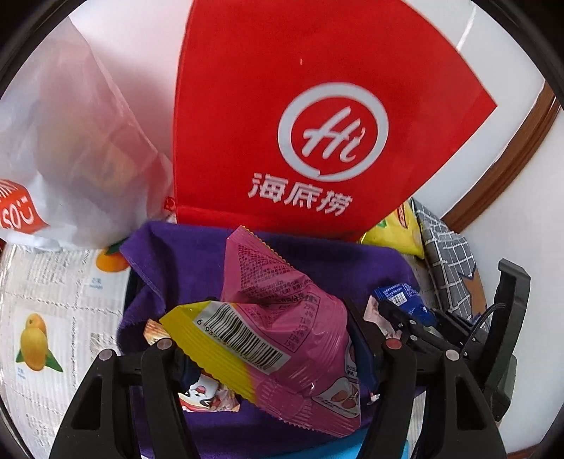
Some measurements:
Depth of the spot at (307, 392) from the viewer? ~7.1 cm
Which has the larger depth value, the spot at (256, 158) or the spot at (219, 331)? the spot at (256, 158)
Quick one: depth of the spot at (311, 69)? ~9.4 cm
Checking: how far is the spot at (216, 371) from my camera right now? ~6.5 cm
Which is closest to the camera between the spot at (146, 141) and the spot at (302, 266)? the spot at (146, 141)
Now find how far the spot at (307, 392) is from the spot at (146, 141). ~23.4 cm
